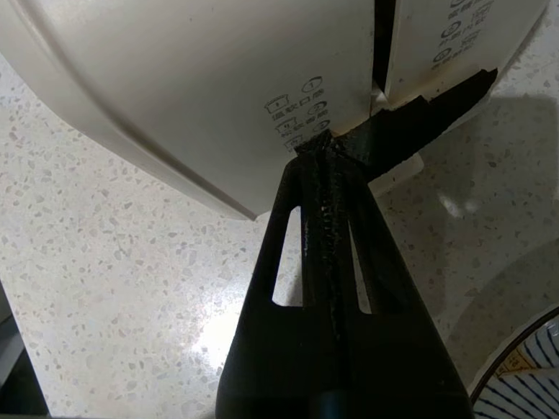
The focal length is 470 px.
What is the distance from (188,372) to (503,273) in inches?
6.01

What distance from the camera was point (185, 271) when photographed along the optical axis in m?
0.23

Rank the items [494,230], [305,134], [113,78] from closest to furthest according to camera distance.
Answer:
[113,78], [305,134], [494,230]

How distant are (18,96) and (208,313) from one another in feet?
0.51

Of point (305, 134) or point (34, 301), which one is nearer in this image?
point (305, 134)

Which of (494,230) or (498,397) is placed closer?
(498,397)

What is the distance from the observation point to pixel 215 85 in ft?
0.26

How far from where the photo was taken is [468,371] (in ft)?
0.69

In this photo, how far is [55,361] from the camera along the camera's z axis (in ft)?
0.76

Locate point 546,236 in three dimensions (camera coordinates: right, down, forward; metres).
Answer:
(0.120, 0.012, 0.209)

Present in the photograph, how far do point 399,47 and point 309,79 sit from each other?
2.2 centimetres

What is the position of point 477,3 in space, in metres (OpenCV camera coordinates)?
(0.041, -0.043, 0.095)

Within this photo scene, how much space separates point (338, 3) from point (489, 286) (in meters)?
0.17

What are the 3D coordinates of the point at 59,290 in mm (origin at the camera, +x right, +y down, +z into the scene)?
(-111, 41, 234)

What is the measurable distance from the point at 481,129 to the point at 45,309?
0.759 feet

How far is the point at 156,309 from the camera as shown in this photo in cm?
22.7

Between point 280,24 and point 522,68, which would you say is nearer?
point 280,24

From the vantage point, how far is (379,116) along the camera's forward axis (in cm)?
11.6

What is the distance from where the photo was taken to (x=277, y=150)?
11.5cm

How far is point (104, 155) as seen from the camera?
23.7 centimetres

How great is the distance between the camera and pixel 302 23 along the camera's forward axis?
0.07m

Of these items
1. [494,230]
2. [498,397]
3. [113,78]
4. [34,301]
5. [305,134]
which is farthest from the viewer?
[34,301]

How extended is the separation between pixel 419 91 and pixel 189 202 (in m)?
0.14
